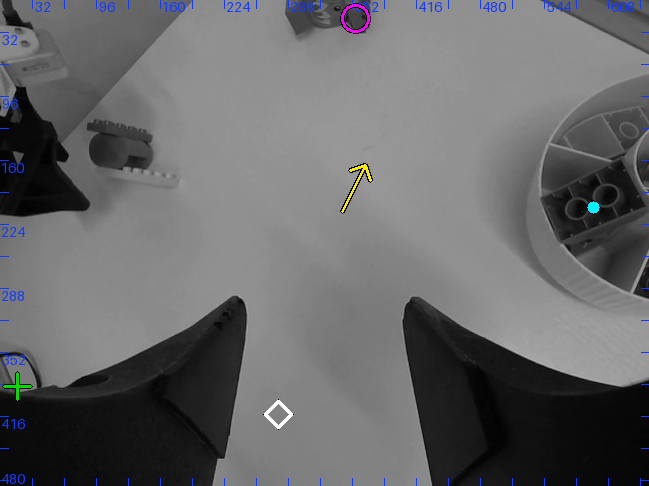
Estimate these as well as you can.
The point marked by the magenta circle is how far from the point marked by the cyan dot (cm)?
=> Approximately 31.6 centimeters.
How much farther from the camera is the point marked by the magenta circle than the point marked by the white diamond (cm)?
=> Approximately 5.9 centimeters.
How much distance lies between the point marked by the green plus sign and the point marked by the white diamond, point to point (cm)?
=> Approximately 33.5 centimeters.
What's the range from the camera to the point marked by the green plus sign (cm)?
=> Approximately 46.0 centimeters.
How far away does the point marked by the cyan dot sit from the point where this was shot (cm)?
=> Approximately 22.5 centimeters.
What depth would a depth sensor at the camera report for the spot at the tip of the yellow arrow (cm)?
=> Approximately 39.3 centimeters.
